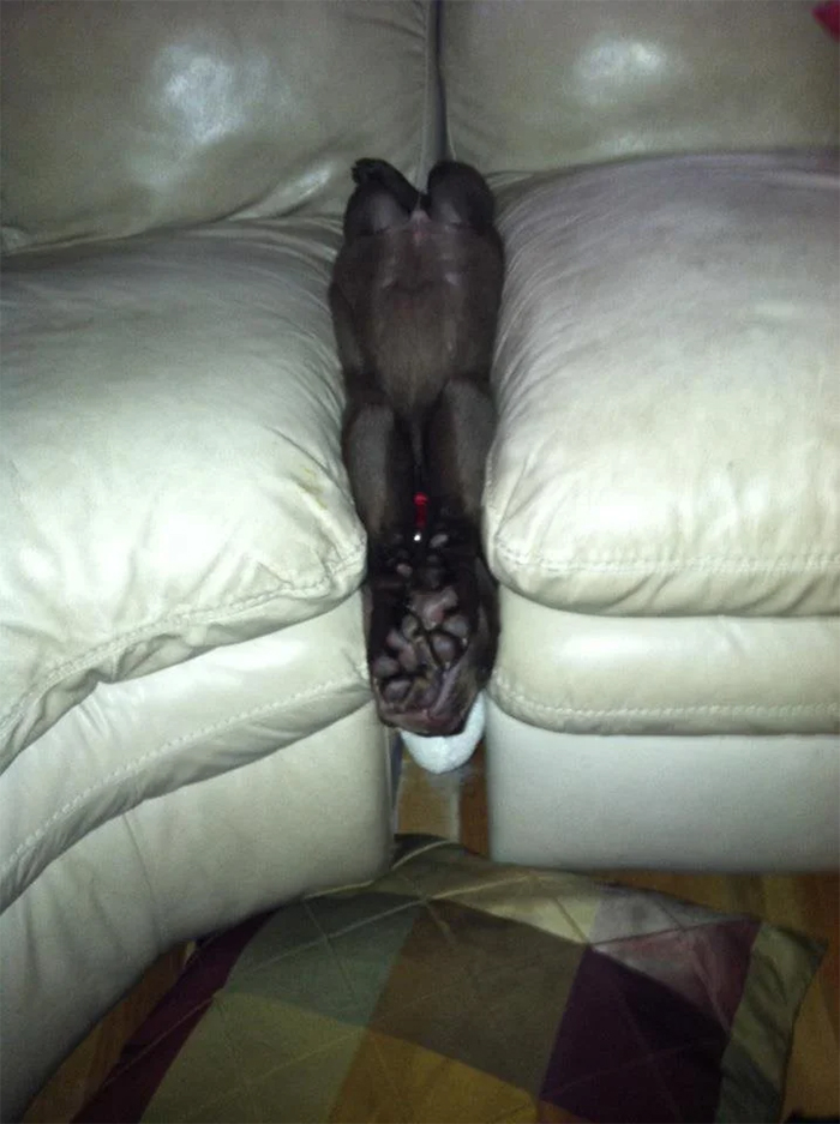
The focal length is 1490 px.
So how far is the black puppy seen at (421,428) from the surface at (592,512)? Measure in m.
=> roughly 0.27m
How far is the black puppy seen at (421,428) from me, looking through this camera? Measure in m.
=> roughly 1.28m
Compute the norm of the vector from the surface at (269,26) to the surface at (147,685). Measure in m.
=> roughly 0.67m
Which is more close to camera, the surface at (147,685) or the surface at (168,130)?
=> the surface at (147,685)
